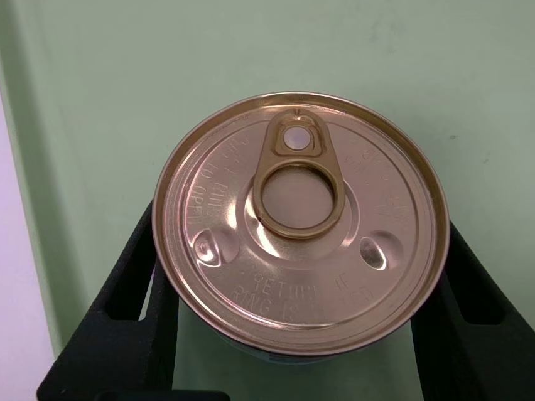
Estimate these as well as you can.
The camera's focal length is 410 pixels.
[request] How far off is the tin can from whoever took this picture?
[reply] Around 88 mm.
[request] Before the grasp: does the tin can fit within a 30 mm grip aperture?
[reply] no
